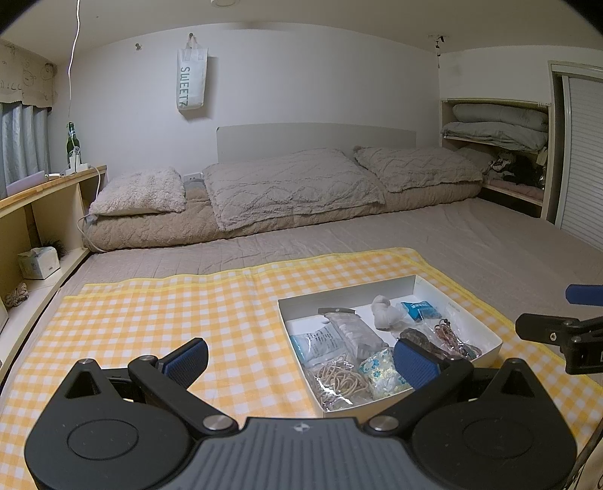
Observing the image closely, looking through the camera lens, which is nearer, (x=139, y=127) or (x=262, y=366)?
(x=262, y=366)

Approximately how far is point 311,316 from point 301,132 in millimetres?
1081

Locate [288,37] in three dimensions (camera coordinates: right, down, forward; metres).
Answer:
(-0.062, -1.172, 1.028)

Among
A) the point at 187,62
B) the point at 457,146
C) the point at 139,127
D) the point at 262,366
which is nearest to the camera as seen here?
the point at 262,366

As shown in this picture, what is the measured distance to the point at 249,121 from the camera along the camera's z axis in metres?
1.189

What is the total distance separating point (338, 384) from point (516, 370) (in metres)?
0.302

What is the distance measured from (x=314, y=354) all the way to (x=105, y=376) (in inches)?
15.20

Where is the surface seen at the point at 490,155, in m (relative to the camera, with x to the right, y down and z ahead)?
(1.206, -0.754, 1.370)

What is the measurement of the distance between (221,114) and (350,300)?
108.7 centimetres

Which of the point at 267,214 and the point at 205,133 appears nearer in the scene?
the point at 267,214

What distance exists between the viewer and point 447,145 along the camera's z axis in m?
1.554

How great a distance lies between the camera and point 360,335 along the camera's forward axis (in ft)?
1.486

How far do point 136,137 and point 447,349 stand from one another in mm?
1408

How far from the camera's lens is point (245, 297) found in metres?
0.624

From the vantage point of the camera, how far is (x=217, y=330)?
1.721 ft

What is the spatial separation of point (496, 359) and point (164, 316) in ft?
2.178

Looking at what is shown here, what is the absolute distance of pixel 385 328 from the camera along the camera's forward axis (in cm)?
49.2

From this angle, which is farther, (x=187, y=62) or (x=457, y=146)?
(x=457, y=146)

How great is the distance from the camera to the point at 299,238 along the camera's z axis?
3.111 ft

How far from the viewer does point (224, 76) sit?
104.4 centimetres

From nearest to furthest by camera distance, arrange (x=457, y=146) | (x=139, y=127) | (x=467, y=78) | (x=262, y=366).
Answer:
(x=262, y=366) < (x=139, y=127) < (x=467, y=78) < (x=457, y=146)

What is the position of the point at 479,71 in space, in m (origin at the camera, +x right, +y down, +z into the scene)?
(1.032, -1.164, 1.050)

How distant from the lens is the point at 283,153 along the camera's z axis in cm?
130.0
